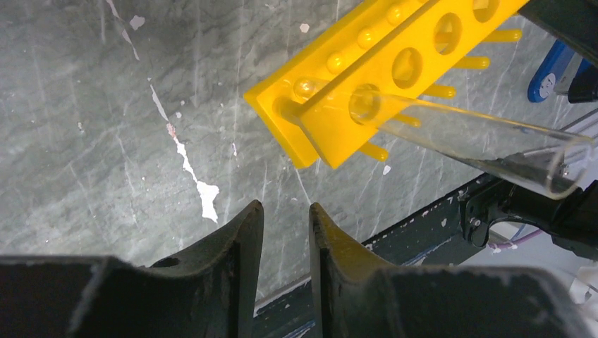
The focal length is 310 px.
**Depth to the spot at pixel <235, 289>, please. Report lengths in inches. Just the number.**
3.3

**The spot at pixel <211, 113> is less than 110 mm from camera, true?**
no

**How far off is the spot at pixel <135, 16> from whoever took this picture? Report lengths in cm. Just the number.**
18.1

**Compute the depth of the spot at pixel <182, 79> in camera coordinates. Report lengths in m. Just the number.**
0.204

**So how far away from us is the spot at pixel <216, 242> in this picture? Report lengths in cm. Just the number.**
9.2

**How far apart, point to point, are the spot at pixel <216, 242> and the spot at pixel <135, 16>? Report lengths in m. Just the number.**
0.163

